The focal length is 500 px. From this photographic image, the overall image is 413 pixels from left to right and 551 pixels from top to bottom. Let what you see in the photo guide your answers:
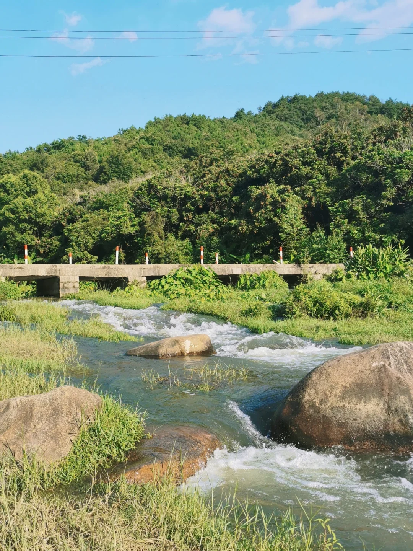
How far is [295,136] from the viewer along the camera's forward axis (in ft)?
160

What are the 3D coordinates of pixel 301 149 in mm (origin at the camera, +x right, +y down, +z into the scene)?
(4927, -6486, 25797)

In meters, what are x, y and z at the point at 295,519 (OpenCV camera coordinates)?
(0.65, 1.77, 3.62)

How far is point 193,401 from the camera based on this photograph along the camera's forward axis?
20.5 feet

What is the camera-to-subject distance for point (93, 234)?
28000 mm

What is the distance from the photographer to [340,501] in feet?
12.9

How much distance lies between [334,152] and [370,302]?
15.4m

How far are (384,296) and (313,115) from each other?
4830cm

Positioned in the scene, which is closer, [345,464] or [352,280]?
[345,464]

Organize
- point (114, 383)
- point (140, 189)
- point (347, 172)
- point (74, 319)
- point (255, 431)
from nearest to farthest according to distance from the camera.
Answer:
point (255, 431) < point (114, 383) < point (74, 319) < point (347, 172) < point (140, 189)

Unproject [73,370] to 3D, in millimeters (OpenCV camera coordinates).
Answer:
(-2008, 1430, 7551)

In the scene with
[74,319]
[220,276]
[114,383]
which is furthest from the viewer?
[220,276]

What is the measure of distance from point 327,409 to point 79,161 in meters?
45.9

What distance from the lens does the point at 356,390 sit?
511 cm

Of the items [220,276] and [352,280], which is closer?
[352,280]

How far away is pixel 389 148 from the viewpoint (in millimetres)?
22109

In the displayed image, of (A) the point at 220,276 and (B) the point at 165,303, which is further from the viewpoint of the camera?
(A) the point at 220,276

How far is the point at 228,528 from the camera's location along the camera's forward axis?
11.1 ft

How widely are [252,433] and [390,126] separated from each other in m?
21.5

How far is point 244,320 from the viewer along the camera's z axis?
12141mm

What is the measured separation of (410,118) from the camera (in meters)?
22.9

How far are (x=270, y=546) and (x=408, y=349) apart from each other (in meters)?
3.06

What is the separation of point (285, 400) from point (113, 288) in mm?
14216
